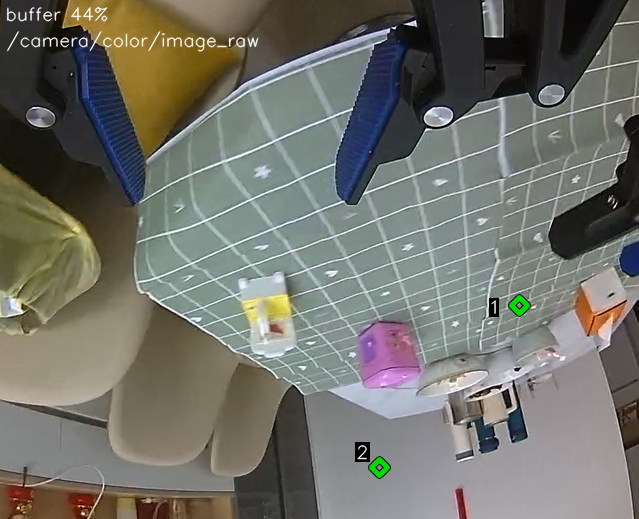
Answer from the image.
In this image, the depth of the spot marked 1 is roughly 27.9 in.
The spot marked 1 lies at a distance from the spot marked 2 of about 69.4 in.
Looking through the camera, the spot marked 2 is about 82.7 in away.
